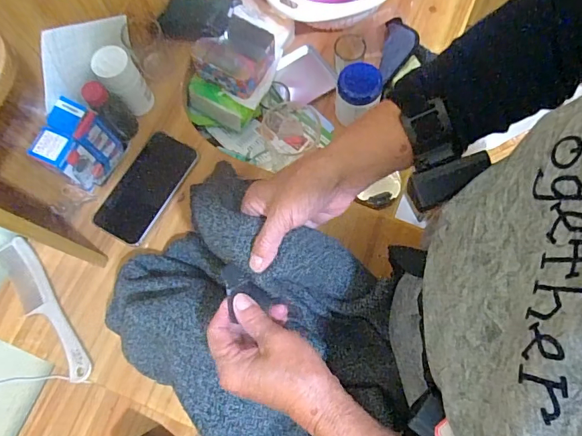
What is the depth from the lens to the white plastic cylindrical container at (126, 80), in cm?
59.6
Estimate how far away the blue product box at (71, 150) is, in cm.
57.5
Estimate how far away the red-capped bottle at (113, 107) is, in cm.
58.9
